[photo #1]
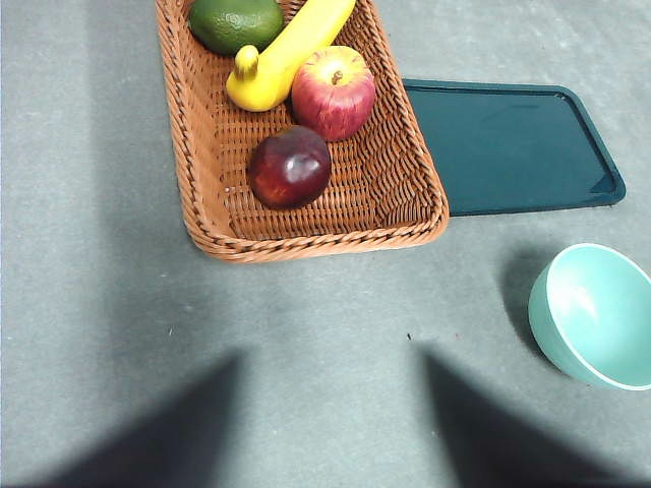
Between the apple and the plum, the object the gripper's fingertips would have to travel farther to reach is the apple.
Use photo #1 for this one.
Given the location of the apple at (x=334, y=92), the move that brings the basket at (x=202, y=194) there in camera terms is 8.8 centimeters right, 8.6 centimeters up and 5.2 centimeters forward.
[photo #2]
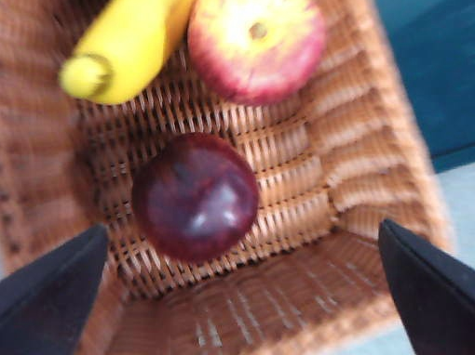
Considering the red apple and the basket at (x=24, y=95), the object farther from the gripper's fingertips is the basket.
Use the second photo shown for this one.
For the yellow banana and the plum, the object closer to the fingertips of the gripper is the plum.
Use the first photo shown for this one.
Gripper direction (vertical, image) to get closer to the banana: up.
